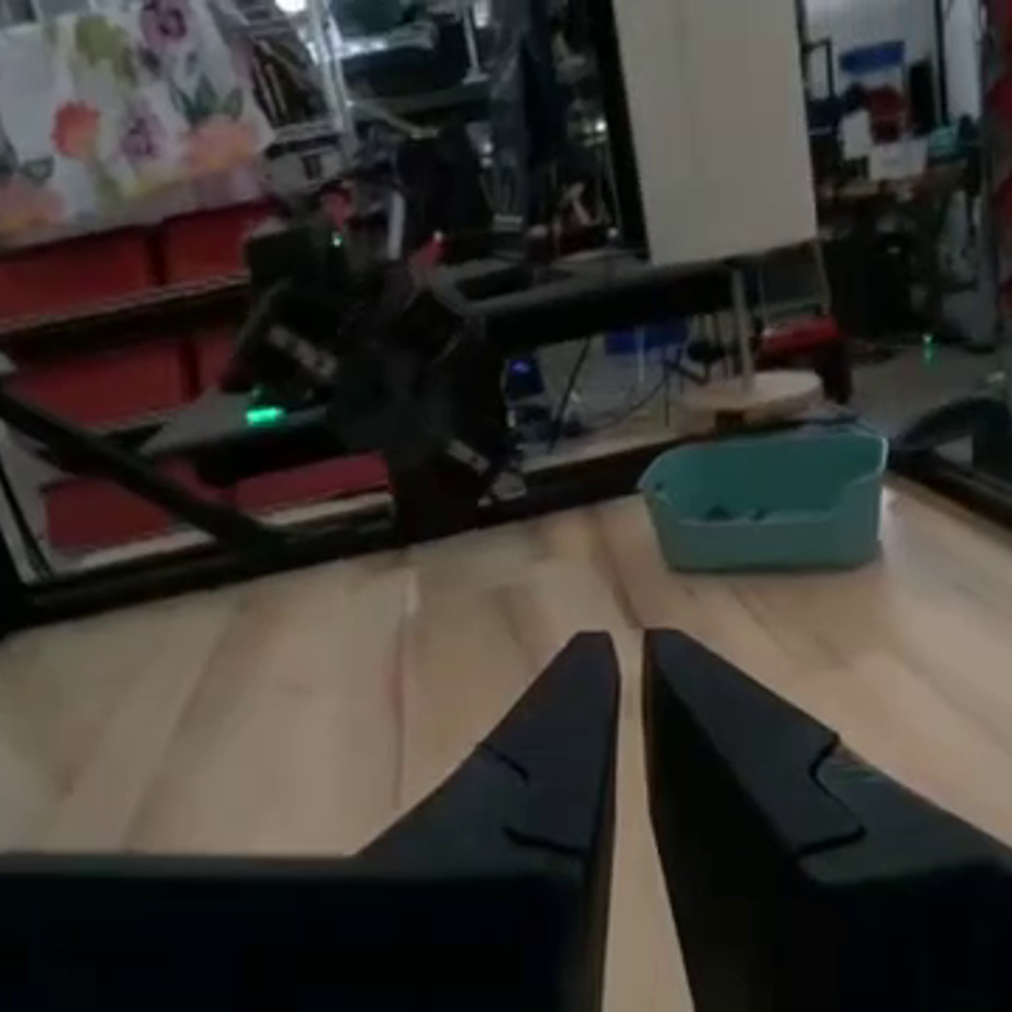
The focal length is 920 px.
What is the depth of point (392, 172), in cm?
71.8
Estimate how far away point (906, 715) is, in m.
0.413
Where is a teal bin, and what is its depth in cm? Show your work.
Location: (763, 529)
Opposite edges: (645, 498), (878, 498)
Apparent span = 878 - 645 = 233 px
Real span ≈ 14.3 cm
Distance = focal length × real span / apparent span = 920 × 14.3 / 233 = 56.5 cm
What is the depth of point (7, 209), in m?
2.359
